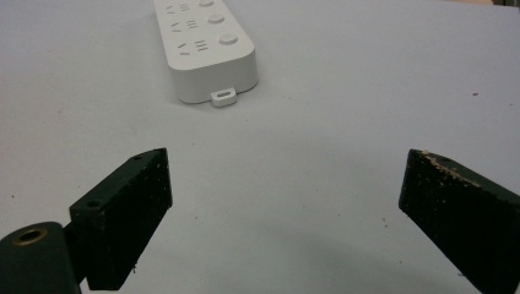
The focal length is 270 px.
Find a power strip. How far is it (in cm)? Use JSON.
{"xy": [206, 41], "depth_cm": 21.6}
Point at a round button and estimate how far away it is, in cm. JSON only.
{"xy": [228, 38], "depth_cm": 21.5}
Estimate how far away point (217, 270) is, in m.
0.128
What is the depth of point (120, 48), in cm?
27.7
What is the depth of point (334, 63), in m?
0.244
